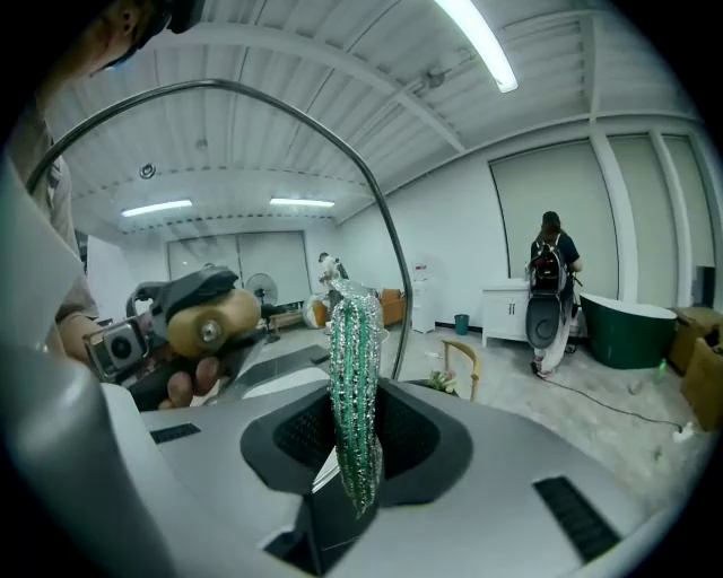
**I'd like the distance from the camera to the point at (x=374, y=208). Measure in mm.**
3675

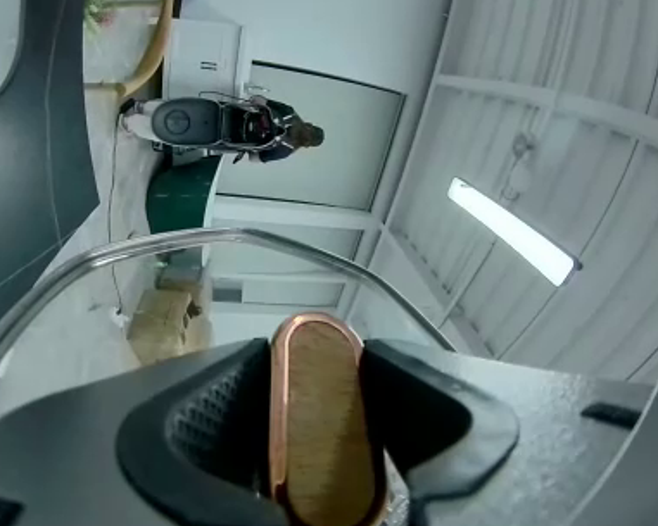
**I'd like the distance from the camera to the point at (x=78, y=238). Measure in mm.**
1119

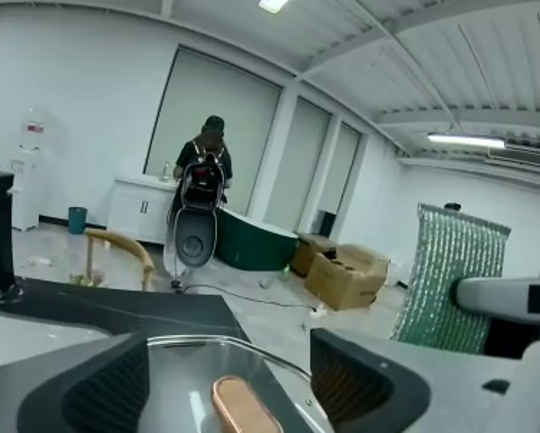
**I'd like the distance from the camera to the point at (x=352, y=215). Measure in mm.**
4103

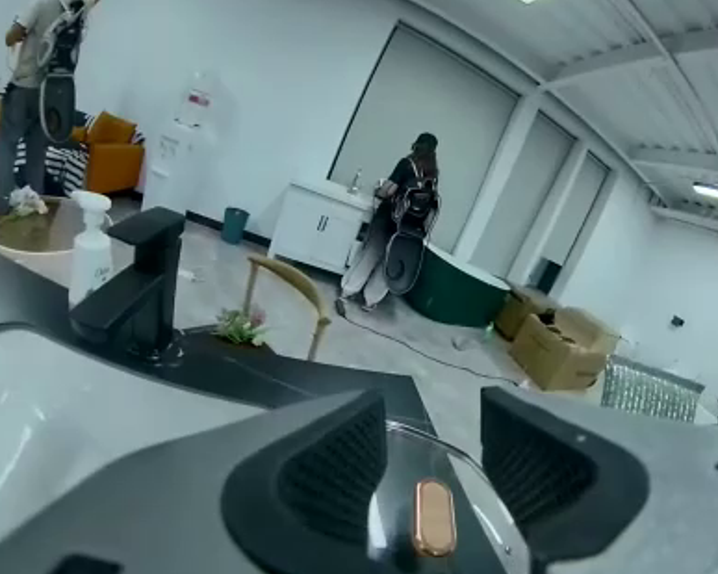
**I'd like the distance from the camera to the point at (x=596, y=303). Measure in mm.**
3401

